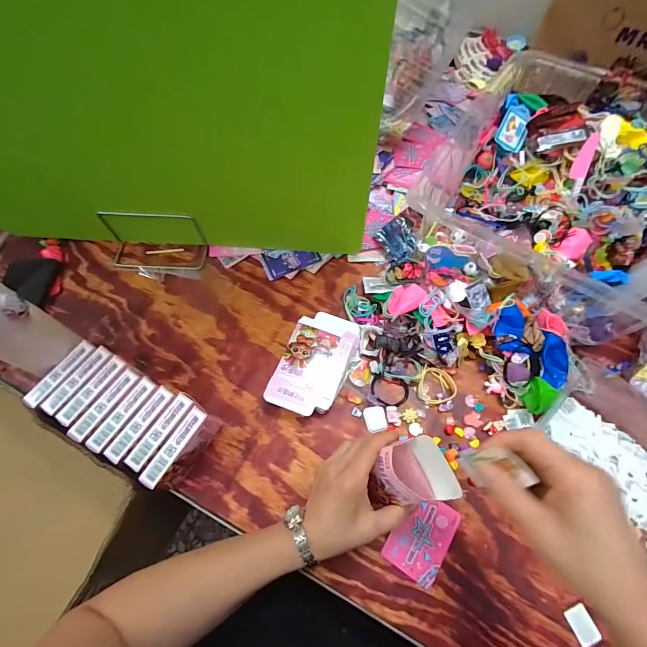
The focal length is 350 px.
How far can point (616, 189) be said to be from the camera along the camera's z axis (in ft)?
1.75

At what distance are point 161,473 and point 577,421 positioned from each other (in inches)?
20.07

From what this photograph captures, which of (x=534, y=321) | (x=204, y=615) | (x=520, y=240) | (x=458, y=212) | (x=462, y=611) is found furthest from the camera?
(x=458, y=212)

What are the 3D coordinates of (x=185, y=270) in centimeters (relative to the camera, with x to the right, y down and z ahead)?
(-22.5, -8.6, 57.1)

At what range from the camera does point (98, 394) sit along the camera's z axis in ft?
1.38

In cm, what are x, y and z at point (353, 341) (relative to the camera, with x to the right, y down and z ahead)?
(4.2, 2.6, 49.1)

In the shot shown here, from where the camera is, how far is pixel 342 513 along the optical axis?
13.06 inches

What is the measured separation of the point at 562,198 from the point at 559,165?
0.184 feet

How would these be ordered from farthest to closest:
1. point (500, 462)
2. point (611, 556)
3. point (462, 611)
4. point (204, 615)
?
point (462, 611), point (204, 615), point (500, 462), point (611, 556)

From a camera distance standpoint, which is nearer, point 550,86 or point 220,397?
point 220,397

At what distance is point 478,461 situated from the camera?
28.7 cm

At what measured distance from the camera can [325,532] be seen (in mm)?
333

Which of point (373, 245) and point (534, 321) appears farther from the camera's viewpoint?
point (373, 245)

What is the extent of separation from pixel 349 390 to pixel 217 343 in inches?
8.03

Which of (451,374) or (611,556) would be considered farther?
(451,374)

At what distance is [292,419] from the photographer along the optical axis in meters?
0.47

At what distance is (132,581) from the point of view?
33.0cm

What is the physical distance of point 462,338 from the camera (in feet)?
1.60

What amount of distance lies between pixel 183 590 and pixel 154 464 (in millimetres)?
123

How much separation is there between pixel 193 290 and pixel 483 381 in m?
0.46

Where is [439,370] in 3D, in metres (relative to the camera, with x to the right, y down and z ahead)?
(0.161, 0.066, 0.489)

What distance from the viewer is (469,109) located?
756 mm

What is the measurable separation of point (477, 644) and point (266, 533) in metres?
0.25
